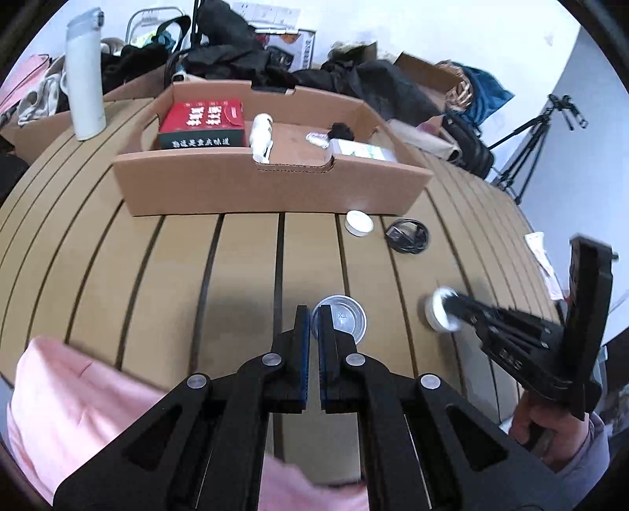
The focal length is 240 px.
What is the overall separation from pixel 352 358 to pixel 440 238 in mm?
274

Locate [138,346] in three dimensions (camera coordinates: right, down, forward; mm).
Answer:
(-124, 68, 130)

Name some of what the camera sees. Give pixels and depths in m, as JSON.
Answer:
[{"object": "cardboard box", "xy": [271, 189], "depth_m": 0.211}, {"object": "slatted table", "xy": [244, 275], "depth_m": 0.187}]

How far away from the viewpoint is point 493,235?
358 mm

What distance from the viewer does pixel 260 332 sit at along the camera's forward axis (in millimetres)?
164

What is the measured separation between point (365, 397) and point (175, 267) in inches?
6.80

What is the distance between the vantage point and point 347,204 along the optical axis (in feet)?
0.81

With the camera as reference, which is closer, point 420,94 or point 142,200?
point 142,200

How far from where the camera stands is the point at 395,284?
0.736ft

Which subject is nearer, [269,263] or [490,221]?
[269,263]

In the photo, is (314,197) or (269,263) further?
(314,197)

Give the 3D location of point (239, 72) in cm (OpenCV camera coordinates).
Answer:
(-17.1, -41.5, 43.3)

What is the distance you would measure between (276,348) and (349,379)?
0.100 feet

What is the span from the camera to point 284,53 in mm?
623

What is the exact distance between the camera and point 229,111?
271mm

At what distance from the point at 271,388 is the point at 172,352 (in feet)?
0.37

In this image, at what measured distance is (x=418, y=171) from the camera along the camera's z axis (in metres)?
0.23

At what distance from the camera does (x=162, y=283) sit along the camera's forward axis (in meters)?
0.16
